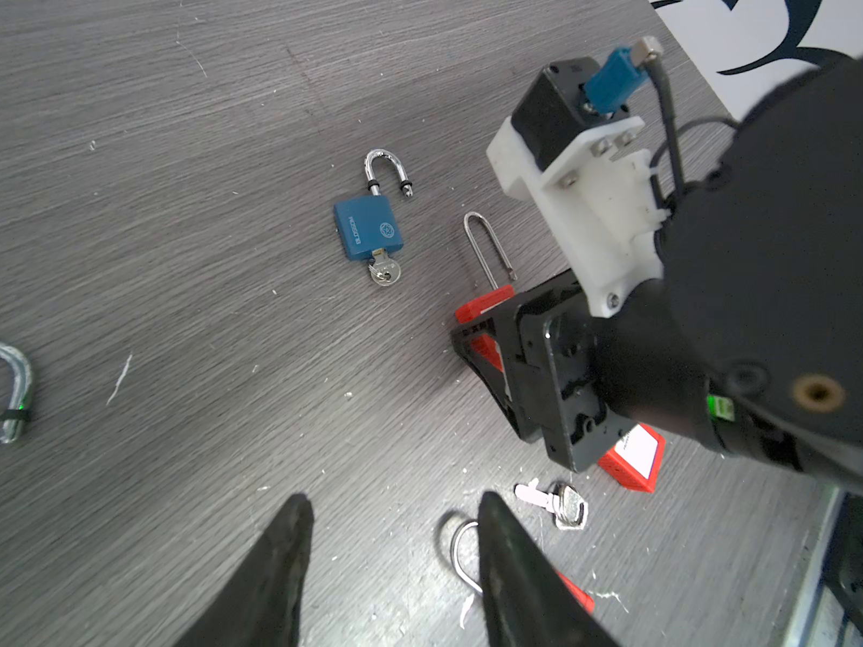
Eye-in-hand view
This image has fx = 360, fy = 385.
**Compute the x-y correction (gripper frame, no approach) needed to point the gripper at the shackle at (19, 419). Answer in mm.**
160 to the left, 23 down

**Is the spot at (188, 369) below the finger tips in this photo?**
no

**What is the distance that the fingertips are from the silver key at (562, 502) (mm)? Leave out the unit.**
188

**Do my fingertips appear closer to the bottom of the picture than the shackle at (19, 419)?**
yes

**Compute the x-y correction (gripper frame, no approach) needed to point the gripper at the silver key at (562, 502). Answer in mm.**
112 to the right, 120 down

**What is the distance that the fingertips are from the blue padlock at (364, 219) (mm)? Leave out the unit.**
172

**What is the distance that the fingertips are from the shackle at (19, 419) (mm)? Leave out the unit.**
173

